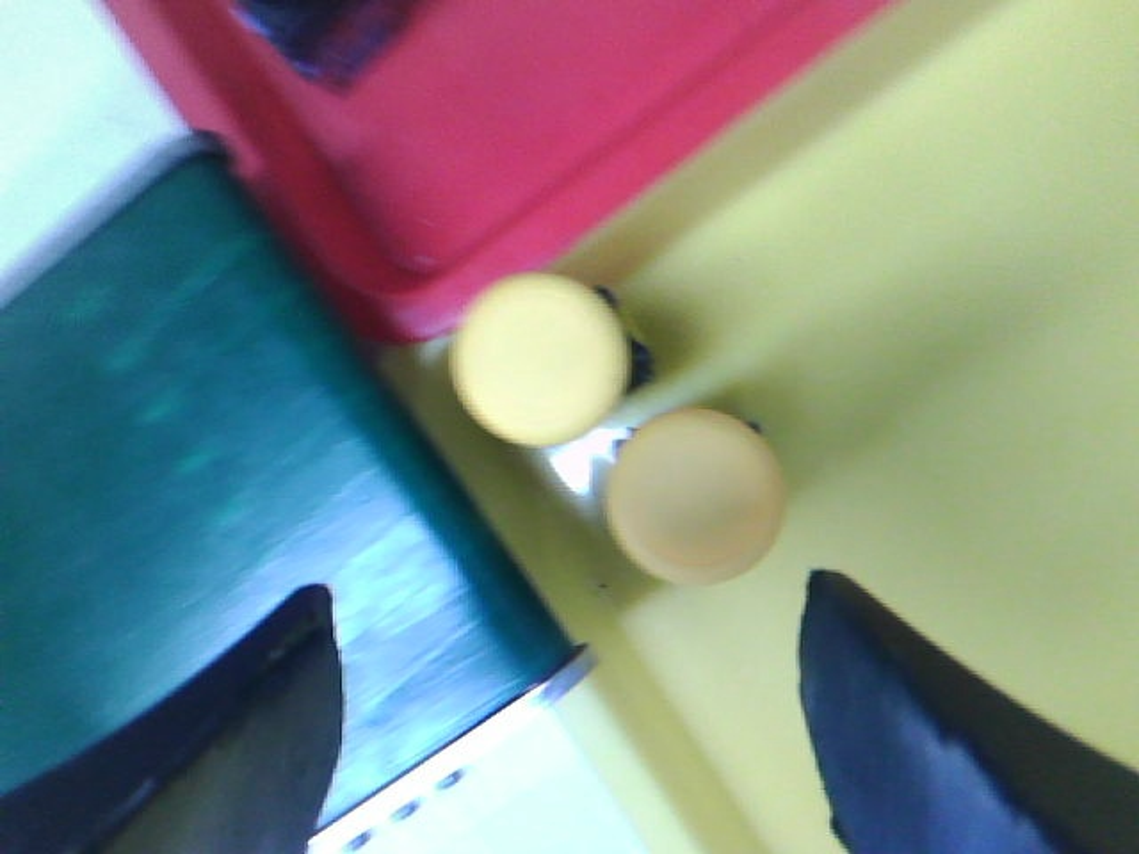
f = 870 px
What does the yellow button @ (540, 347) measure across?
About 0.039 metres across.
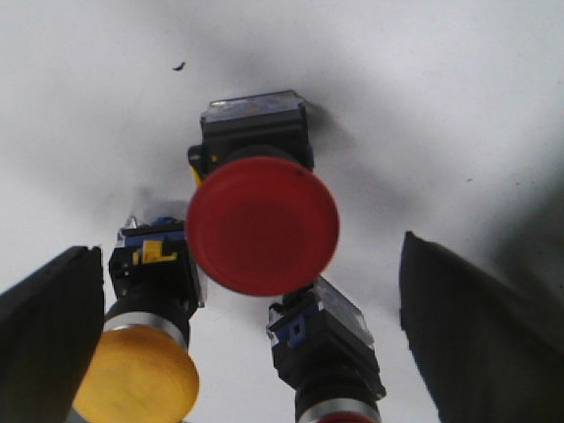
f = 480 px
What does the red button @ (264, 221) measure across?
About 0.038 metres across.
